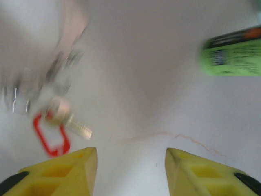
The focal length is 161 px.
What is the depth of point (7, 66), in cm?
13.4
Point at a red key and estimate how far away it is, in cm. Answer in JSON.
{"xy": [51, 138], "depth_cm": 15.4}
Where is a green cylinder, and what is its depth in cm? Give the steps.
Pixel: (232, 55)
Edge pixels: (230, 32), (230, 75)
Apparent span = 75 - 32 = 43 px
Actual span ~ 4.8 cm
Distance from the camera = focal length * actual span / apparent span = 161 * 4.8 / 43 = 18.0 cm
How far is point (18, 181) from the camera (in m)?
0.06
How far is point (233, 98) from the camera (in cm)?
24.4
